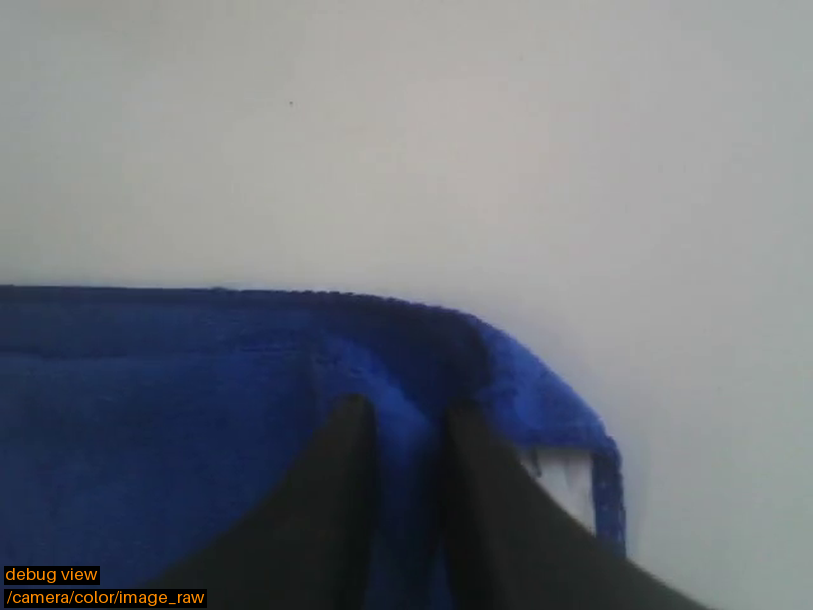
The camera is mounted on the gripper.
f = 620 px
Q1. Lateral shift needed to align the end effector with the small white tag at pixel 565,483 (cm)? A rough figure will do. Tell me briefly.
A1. 3 centimeters to the right, more or less.

